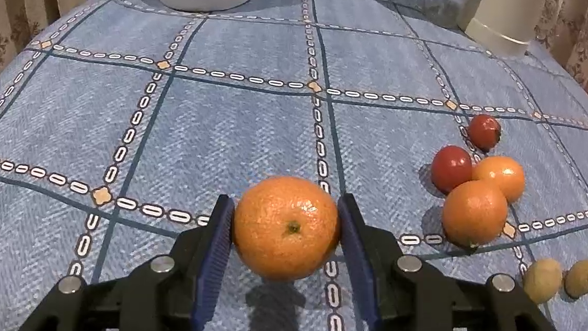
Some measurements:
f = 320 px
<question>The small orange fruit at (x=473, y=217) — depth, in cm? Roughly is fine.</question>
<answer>14 cm</answer>
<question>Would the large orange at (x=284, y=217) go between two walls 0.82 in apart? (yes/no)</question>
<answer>no</answer>
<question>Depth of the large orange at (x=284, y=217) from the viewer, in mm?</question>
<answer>103 mm</answer>
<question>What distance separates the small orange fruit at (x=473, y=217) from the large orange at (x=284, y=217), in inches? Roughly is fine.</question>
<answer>4 in</answer>
